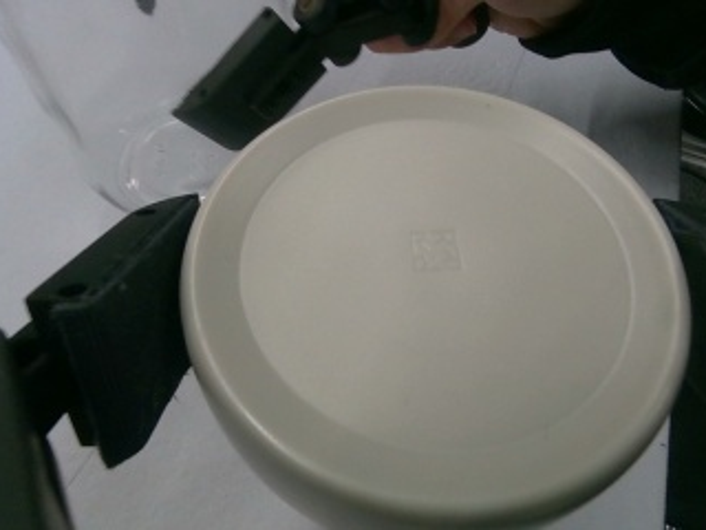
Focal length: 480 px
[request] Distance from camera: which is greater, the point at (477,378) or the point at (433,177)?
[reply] The point at (433,177).
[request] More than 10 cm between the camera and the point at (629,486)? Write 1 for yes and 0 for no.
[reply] 1
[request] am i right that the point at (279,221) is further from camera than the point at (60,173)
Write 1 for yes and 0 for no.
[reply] 0
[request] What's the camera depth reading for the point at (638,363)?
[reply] 6.9 cm.
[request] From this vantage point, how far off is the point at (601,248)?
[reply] 8.0 cm.
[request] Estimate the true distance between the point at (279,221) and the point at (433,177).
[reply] 3.0 cm.
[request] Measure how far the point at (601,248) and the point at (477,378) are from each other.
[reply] 3.3 cm.
